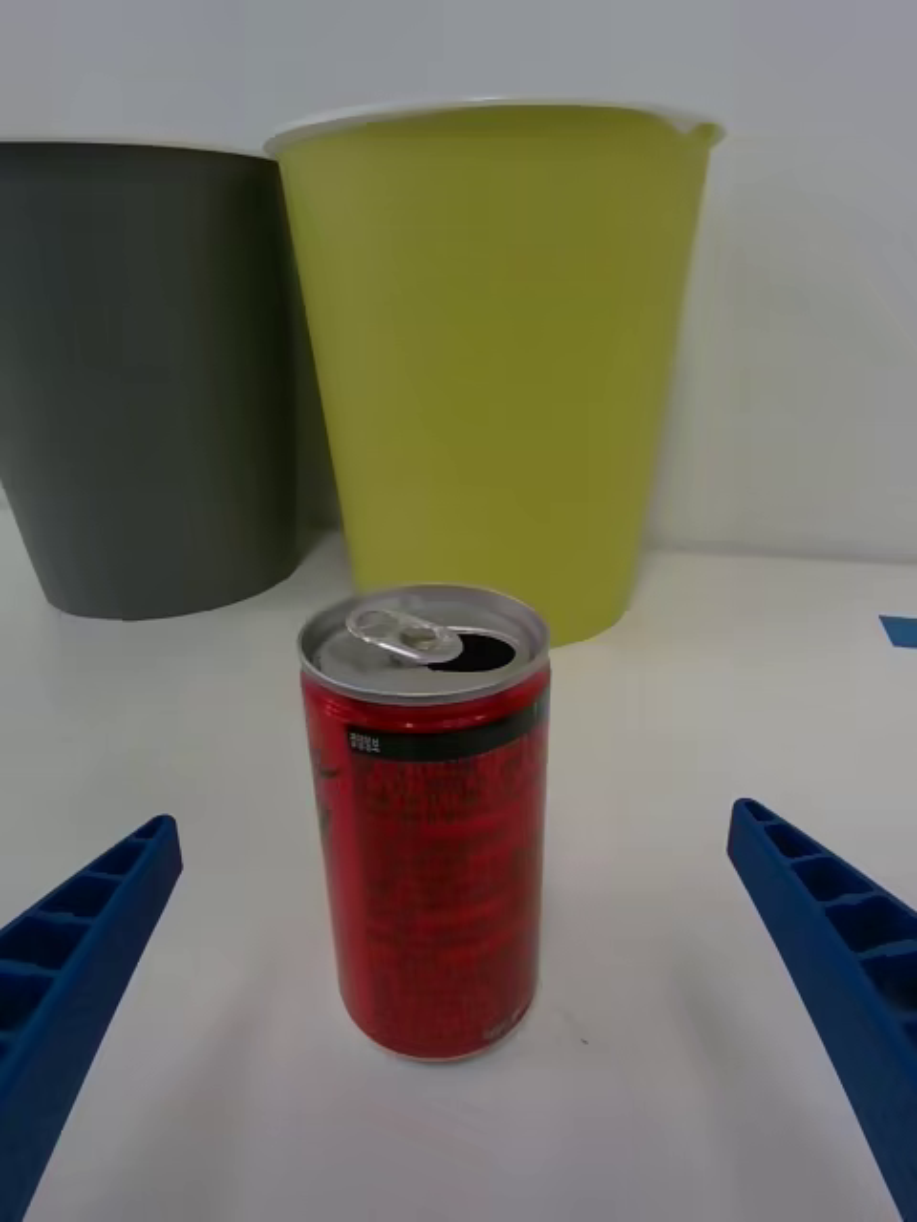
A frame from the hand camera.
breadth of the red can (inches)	1.9
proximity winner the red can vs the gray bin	red can
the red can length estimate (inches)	4.3
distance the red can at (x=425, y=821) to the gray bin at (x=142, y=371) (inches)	11.9
